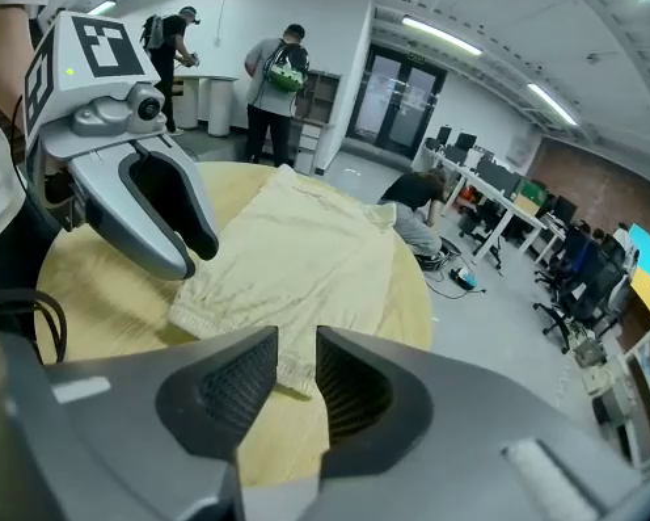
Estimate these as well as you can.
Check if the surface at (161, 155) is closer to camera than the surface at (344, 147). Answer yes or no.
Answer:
yes
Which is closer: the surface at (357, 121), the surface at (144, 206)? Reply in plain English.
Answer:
The surface at (144, 206) is nearer.
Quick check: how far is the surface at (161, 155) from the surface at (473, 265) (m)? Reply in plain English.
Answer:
2.64 metres
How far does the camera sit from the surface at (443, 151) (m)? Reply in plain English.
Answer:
Approximately 3.29 metres.
